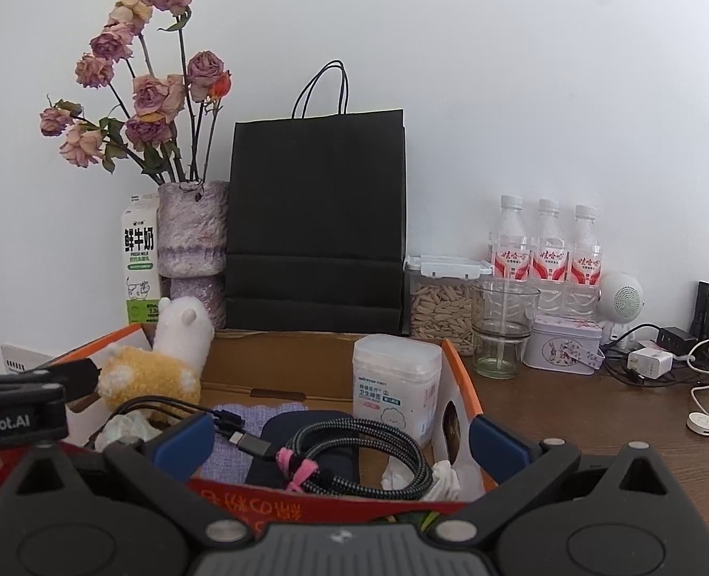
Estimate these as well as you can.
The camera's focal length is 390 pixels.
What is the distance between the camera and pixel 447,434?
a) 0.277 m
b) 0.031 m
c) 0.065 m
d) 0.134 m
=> a
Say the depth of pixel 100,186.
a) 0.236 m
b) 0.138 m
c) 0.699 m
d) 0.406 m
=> c
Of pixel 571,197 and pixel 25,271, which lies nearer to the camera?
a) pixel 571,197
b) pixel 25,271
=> a
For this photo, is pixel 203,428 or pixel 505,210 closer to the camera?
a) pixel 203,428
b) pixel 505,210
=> a
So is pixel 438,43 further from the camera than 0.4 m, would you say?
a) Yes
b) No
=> a
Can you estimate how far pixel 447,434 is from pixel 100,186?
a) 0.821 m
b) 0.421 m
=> a
